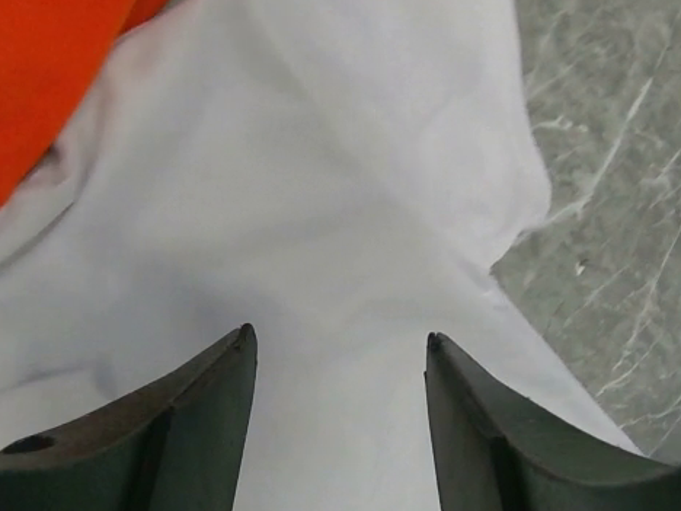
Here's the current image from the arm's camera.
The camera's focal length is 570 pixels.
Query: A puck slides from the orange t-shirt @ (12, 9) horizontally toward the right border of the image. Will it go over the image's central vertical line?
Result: yes
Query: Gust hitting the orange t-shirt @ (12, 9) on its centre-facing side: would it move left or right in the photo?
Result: left
